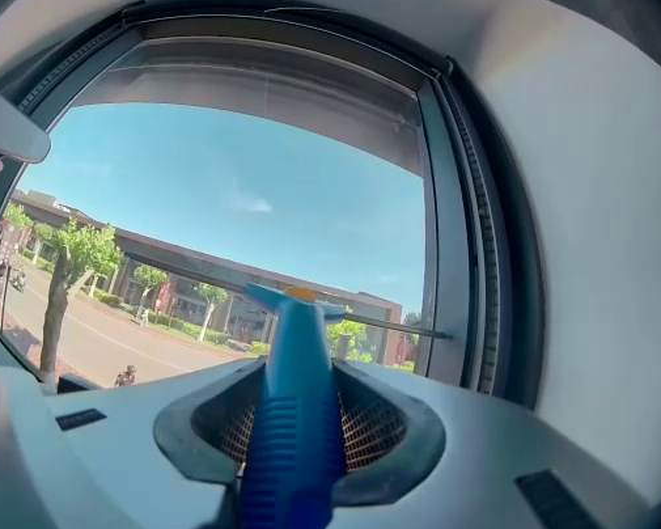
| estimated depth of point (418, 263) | 411 mm |
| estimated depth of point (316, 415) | 70 mm |
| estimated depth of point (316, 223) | 372 mm |
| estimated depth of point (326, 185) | 391 mm |
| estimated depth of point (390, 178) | 433 mm |
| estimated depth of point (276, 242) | 347 mm |
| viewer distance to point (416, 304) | 393 mm |
